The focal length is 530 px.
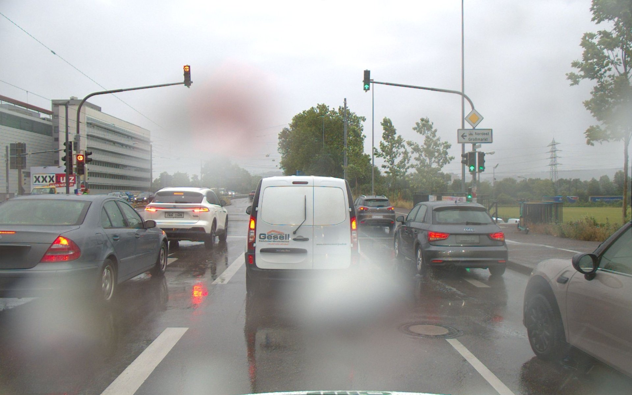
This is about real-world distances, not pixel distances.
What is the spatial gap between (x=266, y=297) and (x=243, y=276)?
1.47 feet

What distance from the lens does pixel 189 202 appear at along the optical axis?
1414 cm

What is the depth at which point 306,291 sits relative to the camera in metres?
7.53

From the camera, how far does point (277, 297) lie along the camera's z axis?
750 centimetres

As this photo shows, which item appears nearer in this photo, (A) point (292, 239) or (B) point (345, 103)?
(A) point (292, 239)

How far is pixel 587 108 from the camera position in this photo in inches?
720

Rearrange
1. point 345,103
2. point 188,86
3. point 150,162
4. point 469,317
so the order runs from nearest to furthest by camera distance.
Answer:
point 469,317, point 150,162, point 188,86, point 345,103

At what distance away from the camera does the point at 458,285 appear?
9.64m

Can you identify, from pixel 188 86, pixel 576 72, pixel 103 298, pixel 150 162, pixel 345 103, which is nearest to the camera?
pixel 103 298

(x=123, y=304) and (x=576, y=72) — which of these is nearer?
(x=123, y=304)

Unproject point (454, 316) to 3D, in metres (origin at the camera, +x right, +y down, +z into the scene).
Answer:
(2.42, 2.12, 9.65)

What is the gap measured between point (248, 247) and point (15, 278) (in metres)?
2.96

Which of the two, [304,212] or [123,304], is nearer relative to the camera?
[123,304]

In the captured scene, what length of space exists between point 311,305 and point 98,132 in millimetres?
18432

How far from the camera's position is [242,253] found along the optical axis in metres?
7.62

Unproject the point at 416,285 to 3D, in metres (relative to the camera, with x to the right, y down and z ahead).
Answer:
(1.75, 1.60, 9.74)

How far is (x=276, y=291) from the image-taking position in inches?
299

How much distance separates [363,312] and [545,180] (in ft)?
57.3

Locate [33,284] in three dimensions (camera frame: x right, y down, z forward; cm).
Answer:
(-319, 95, 590)

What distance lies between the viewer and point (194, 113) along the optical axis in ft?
46.6

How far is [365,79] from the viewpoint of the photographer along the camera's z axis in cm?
2297

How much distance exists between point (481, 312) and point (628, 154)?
1016 centimetres

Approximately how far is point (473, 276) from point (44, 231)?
7080mm
